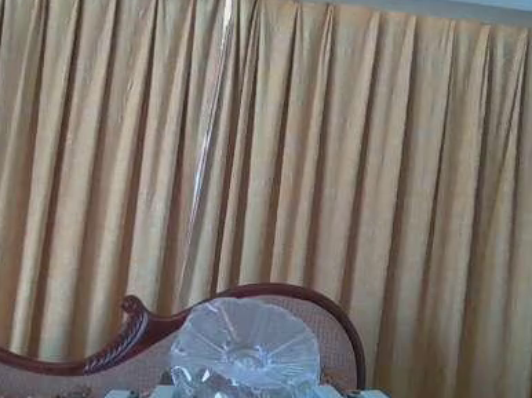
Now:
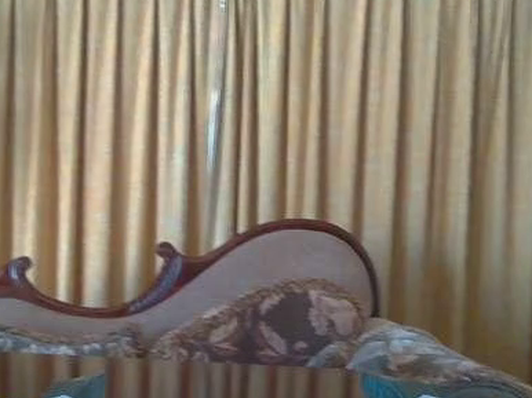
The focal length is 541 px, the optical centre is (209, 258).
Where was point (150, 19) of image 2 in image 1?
[145, 53]
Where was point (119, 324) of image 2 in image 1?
[68, 385]
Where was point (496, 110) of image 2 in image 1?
[502, 184]
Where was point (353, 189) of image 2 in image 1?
[345, 253]
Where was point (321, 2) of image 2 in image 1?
[327, 53]
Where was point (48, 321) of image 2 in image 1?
out of view
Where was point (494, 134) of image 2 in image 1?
[497, 209]
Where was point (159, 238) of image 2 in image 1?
[129, 289]
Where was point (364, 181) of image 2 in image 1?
[357, 245]
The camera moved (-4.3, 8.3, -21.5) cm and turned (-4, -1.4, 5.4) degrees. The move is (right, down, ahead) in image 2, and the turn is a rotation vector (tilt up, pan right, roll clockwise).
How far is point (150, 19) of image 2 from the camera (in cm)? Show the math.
In image 1: (145, 53)
Lens distortion: small
Corrected for the turn = (145, 53) rotated by (4, 1.4, -5.4) degrees = (135, 16)
Shift in x = 135 - 150 = -15 px
Pixels from centre = 135 - 209 = -74 px
Depth = (focal length × move right - pixels from centre × move ahead) / shift = (541 × (-4.3) - (-74) × (-21.5)) / (-15) = (-2326.3 - 1591) / (-15) = -3917.3 / (-15) = 261.2 cm
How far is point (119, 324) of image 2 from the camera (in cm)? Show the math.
In image 1: (68, 385)
Lens distortion: small
Corrected for the turn = (68, 385) rotated by (4, 1.4, -5.4) degrees = (94, 357)
Shift in y = 357 - 324 = 33 px
Pixels from centre = 357 - 258 = 99 px
Depth = (focal length × move down - pixels from centre × move ahead) / shift = (541 × 8.3 - 99 × (-21.5)) / 33 = (4490.3 - (-2128.5)) / 33 = 6618.8 / 33 = 200.6 cm
